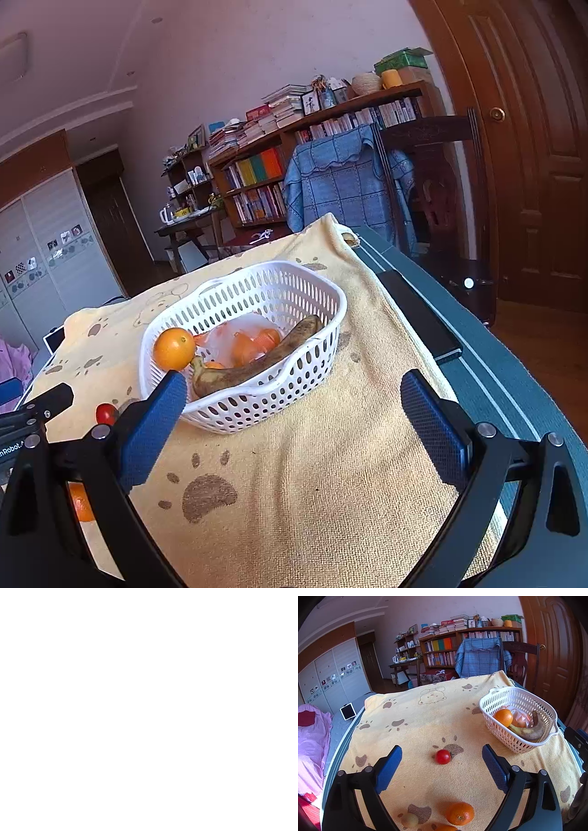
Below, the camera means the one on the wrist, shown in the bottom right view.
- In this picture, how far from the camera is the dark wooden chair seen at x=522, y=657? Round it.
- About 72 centimeters from the camera.
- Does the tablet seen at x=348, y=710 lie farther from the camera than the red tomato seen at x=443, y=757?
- yes
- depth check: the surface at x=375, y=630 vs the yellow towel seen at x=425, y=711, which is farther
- The surface at x=375, y=630, it's more distant.
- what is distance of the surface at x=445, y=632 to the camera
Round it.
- 125 centimeters or so.
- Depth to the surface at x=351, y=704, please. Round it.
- 95 centimeters, roughly.
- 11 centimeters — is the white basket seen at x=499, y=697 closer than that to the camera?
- no
